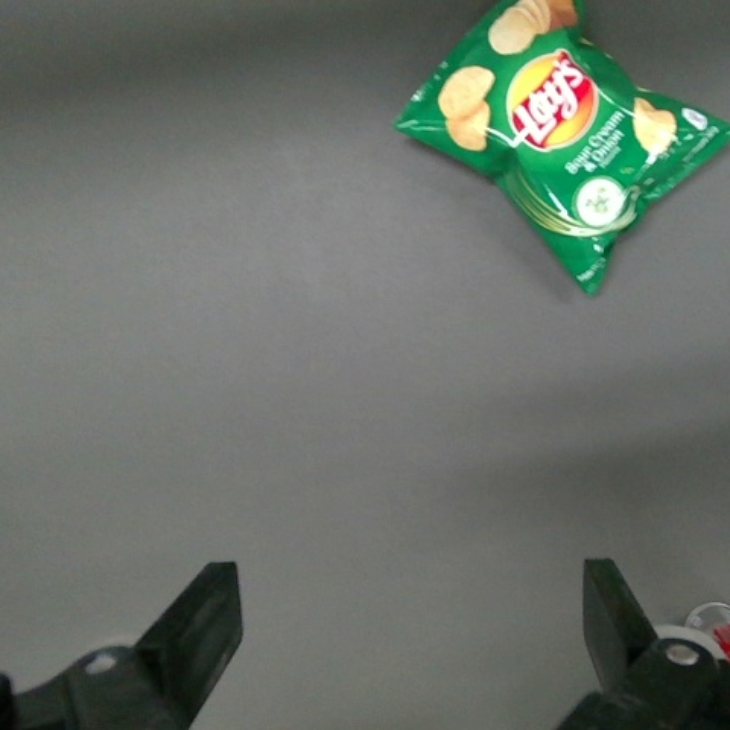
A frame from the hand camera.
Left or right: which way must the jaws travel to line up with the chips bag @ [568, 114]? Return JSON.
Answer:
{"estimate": "right"}
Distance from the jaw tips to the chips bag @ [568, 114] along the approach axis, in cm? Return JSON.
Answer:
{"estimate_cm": 28.8}
